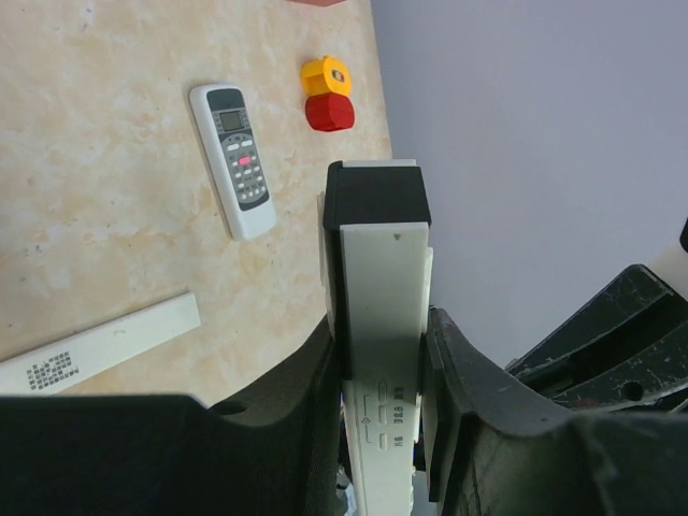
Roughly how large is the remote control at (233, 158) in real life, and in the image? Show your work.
Physical size ≈ 13.2 cm
Edge pixels: (212, 84), (257, 236)
Size in the image = √((257 − 212)² + (236 − 84)²) = 159 px
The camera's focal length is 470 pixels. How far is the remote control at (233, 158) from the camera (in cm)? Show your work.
Distance = focal length × physical size / size in the image = 470 × 13.2 / 159 = 39.0 cm
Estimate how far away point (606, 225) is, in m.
0.728
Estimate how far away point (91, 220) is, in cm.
29.7
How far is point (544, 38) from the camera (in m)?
0.700
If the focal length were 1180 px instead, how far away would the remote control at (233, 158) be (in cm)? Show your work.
Distance = focal length × physical size / size in the image = 1180 × 13.2 / 159 = 98.0 cm
